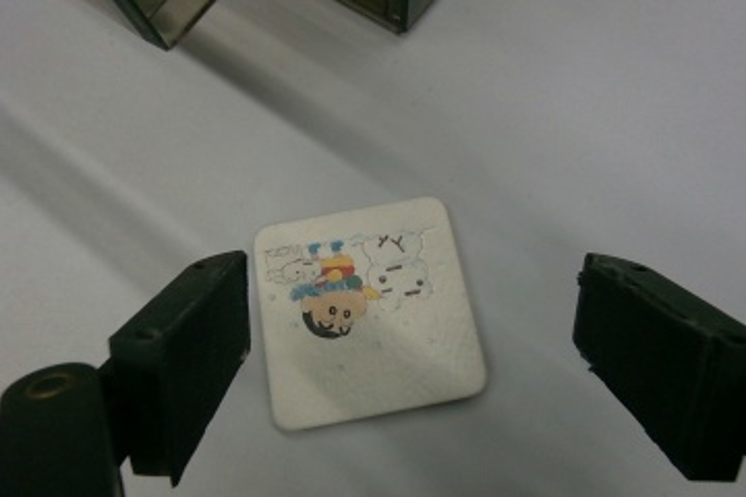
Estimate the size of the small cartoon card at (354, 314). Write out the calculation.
Physical size ~ 5.8 cm
Endpoints: (264, 332), (465, 293)
Size in pixels = sqrt((465 - 264)**2 + (332 - 293)**2) = 205 px
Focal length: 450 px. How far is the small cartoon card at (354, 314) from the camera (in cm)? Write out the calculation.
Depth = focal length * physical size / size in pixels = 450 * 5.8 / 205 = 12.7 cm
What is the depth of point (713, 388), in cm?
6.2
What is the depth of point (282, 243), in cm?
13.4
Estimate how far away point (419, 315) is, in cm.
12.5
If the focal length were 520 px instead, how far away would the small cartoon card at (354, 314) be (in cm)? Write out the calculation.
Depth = focal length * physical size / size in pixels = 520 * 5.8 / 205 = 14.7 cm
